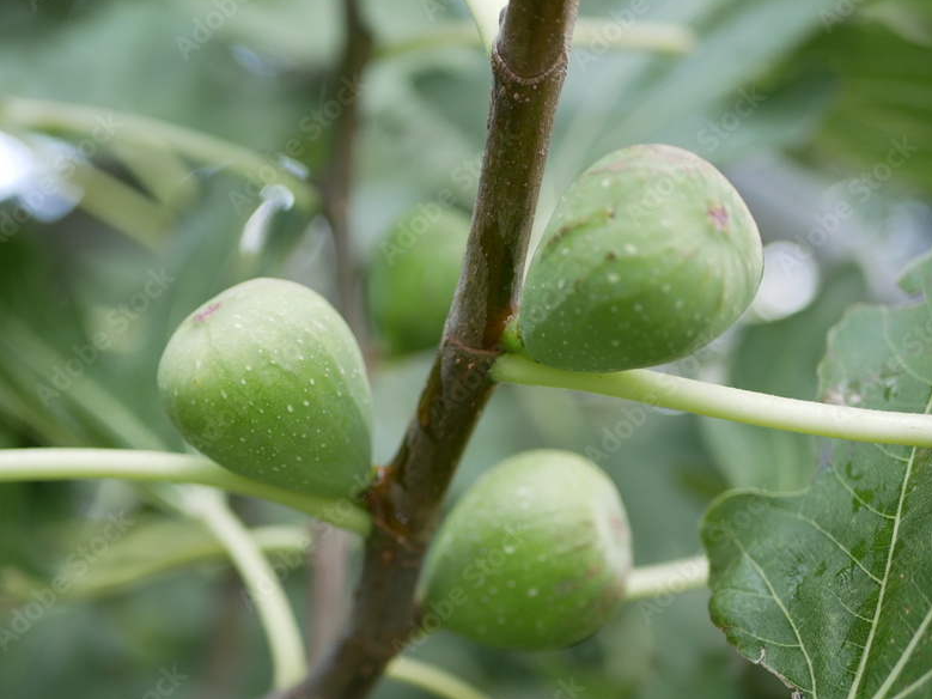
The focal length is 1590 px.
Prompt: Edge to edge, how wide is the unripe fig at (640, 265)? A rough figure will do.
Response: 4 centimetres

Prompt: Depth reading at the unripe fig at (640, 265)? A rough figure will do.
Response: 24 centimetres

